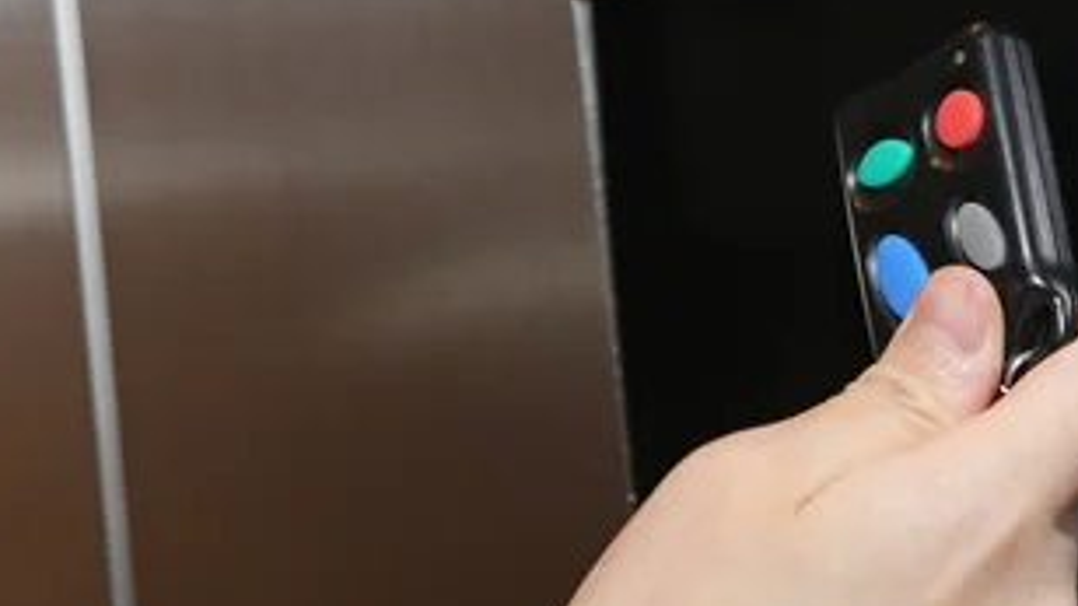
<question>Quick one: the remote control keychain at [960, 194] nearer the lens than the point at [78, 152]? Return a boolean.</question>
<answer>True</answer>
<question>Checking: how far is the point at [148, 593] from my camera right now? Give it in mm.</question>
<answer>814mm.</answer>
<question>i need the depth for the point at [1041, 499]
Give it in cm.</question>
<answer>64cm.</answer>
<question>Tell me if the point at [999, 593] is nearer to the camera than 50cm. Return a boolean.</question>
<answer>False</answer>
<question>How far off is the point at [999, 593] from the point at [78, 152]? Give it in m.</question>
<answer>0.27m.</answer>
